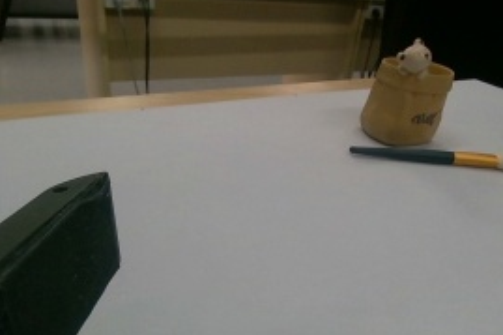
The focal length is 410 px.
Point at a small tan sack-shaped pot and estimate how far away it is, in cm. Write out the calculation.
Location: (402, 111)
Opposite edges: (370, 91), (440, 113)
Apparent span = sqrt((440 - 370)^2 + (113 - 91)^2) = 73 px
Actual span: about 7.5 cm
Depth = focal length * actual span / apparent span = 410 * 7.5 / 73 = 42.1 cm
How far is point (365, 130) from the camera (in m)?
0.44
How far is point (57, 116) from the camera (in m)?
0.39
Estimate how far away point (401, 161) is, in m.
0.40
